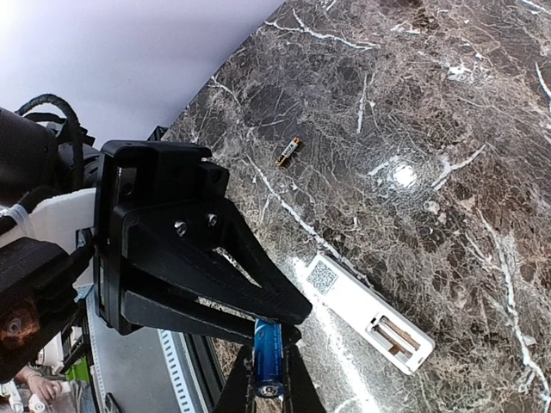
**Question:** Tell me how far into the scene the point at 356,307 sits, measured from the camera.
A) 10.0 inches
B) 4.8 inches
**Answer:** A

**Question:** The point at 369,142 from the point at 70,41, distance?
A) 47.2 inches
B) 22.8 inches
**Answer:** B

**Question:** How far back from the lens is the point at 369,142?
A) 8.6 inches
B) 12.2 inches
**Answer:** B

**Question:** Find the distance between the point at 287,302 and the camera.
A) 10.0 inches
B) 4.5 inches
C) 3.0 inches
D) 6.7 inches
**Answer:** B

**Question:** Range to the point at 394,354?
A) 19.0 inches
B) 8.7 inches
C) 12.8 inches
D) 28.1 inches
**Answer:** B

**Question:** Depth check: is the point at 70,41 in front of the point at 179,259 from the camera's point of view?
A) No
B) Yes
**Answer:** A

